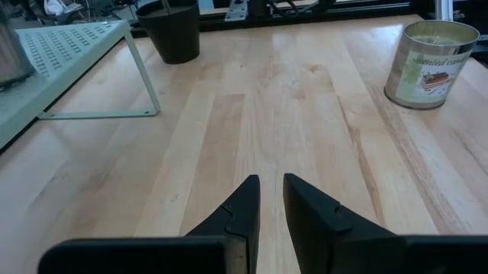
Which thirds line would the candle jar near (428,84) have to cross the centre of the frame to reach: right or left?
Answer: Left.
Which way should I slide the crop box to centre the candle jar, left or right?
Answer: Right.
